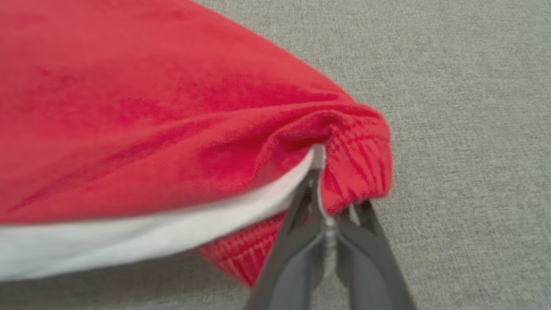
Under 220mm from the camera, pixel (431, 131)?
Yes.
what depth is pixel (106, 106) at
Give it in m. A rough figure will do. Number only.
0.15
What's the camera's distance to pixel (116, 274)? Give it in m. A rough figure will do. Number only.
0.13
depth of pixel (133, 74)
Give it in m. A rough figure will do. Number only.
0.15
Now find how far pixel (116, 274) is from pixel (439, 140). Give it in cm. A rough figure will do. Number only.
13
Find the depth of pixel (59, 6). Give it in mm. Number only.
184
